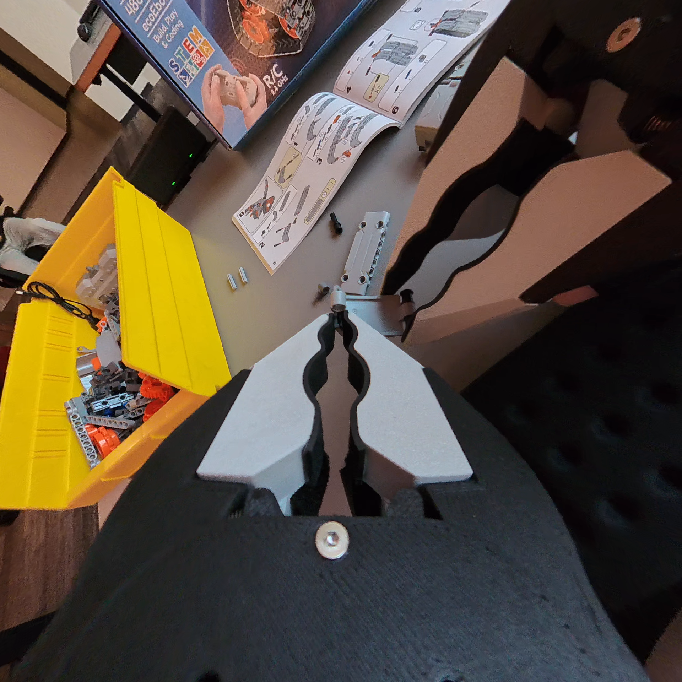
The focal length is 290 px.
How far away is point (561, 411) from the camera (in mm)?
133

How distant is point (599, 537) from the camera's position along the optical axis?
11.6 cm

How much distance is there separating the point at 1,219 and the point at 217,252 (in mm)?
3027

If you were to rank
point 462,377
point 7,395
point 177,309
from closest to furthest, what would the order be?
1. point 462,377
2. point 177,309
3. point 7,395

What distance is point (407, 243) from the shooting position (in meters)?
0.132

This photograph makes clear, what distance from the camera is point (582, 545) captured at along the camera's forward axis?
0.118 meters

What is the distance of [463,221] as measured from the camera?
137 millimetres

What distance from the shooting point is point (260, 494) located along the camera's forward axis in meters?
0.060

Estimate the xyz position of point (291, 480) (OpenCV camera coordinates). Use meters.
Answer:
(-0.012, 0.034, 0.071)

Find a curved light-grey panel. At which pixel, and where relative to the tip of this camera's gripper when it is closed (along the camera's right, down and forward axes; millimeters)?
[372,310], offset (18, -3, 6)

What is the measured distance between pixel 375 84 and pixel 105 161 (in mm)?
4769

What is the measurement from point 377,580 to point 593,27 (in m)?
0.136

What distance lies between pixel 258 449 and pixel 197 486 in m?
0.015

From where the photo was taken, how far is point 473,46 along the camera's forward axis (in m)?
0.241

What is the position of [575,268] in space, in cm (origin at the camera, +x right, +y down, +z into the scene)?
(6.7, -2.1, 8.2)

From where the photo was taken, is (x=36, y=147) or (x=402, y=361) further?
(x=36, y=147)

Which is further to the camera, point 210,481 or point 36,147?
point 36,147

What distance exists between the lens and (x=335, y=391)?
21.9 centimetres
